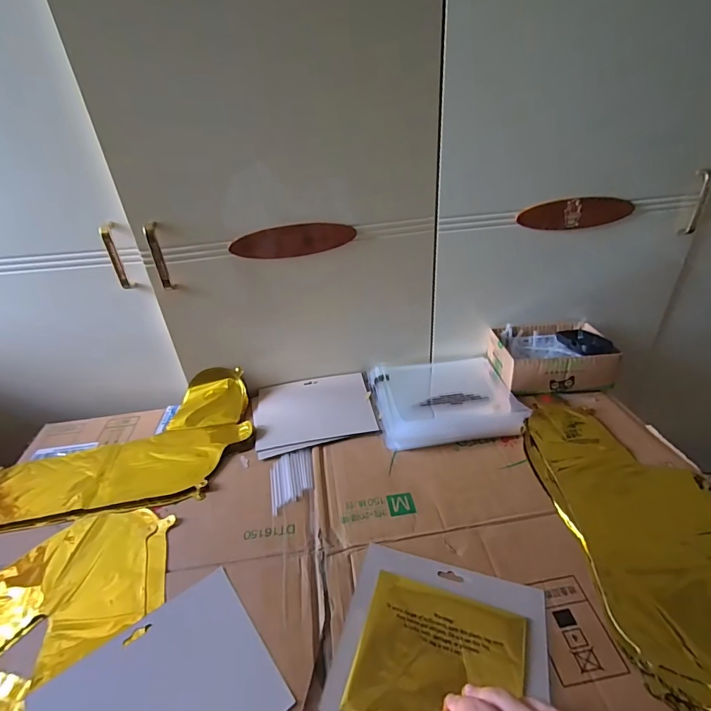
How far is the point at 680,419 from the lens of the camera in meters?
1.085

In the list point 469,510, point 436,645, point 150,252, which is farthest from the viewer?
point 150,252

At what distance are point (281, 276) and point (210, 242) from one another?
0.123m

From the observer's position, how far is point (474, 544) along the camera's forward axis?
48.8 cm

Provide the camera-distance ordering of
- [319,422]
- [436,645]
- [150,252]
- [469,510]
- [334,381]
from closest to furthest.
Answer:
[436,645], [469,510], [150,252], [319,422], [334,381]

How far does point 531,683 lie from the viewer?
1.232 feet

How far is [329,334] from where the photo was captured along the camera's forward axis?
76.2 centimetres

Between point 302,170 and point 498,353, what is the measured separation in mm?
474

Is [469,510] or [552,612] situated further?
[469,510]

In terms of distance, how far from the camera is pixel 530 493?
21.36 inches

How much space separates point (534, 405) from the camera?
696 mm

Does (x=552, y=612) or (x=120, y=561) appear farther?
(x=120, y=561)

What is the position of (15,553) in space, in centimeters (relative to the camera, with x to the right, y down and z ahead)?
(-43.7, 25.5, 52.6)

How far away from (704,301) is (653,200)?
1.329 ft

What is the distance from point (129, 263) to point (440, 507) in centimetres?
59.1

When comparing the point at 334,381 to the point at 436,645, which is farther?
the point at 334,381

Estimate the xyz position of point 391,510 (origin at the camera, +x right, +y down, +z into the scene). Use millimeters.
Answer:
(48, 203, 537)

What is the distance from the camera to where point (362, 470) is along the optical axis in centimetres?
59.7

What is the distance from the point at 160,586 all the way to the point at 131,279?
0.450m

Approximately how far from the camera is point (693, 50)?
62.9 centimetres

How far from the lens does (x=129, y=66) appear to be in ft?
1.803

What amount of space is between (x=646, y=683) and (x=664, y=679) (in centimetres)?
1.7

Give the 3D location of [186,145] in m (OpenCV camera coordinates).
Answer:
(-0.257, -0.319, 0.621)
